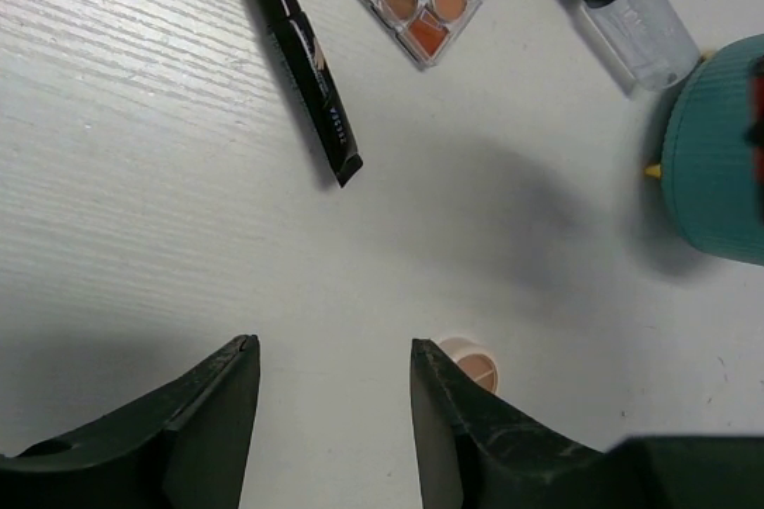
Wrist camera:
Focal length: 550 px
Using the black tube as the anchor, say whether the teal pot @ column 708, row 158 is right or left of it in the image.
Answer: right
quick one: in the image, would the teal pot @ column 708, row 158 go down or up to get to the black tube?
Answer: up
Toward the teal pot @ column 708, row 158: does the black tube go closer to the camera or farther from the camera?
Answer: farther
